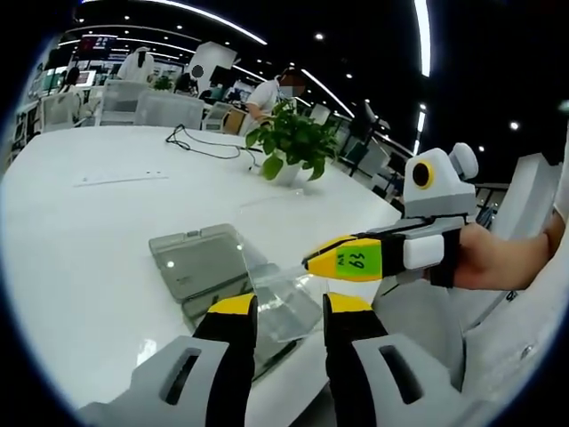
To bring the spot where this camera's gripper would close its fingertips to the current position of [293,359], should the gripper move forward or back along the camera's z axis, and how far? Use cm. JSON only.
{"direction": "forward", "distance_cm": 8.3}

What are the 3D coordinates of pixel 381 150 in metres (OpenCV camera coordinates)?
(2.825, -1.870, 4.944)

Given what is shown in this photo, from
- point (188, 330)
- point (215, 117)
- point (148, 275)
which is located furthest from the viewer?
point (215, 117)

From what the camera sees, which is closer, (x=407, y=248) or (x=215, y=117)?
(x=407, y=248)

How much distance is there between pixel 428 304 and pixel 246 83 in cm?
581.9

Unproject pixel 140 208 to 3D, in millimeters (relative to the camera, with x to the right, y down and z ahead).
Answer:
(-302, -8, 294)

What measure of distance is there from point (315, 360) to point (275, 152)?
61.7 centimetres

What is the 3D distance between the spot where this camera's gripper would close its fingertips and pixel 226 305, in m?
0.047

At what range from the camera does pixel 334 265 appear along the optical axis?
111 mm

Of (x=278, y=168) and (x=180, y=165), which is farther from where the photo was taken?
(x=278, y=168)

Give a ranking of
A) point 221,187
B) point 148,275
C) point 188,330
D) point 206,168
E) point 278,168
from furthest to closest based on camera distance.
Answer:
point 278,168 > point 206,168 > point 221,187 > point 148,275 > point 188,330

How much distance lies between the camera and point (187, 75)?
2.569m

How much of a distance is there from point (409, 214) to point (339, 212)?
1.937 ft

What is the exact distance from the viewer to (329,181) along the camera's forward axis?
1.151 meters

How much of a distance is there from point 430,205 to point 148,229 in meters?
0.410

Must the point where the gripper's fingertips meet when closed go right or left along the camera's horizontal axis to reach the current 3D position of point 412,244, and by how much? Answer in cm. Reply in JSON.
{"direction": "right", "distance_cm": 7.7}

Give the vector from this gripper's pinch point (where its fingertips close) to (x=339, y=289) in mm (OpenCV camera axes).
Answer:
(104, 104, 247)

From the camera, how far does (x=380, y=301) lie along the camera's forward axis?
35.8 centimetres

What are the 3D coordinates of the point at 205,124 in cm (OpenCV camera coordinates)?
(-122.9, -132.1, 237.9)

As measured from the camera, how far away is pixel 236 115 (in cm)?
394.7

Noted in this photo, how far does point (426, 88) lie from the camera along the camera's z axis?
2.299 m

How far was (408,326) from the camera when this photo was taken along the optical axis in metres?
0.221

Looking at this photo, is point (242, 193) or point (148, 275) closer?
point (148, 275)

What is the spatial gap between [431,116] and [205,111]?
15.330ft

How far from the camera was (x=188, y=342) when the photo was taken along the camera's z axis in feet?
0.170

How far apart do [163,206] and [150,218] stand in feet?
0.160

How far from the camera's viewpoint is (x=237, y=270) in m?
0.268
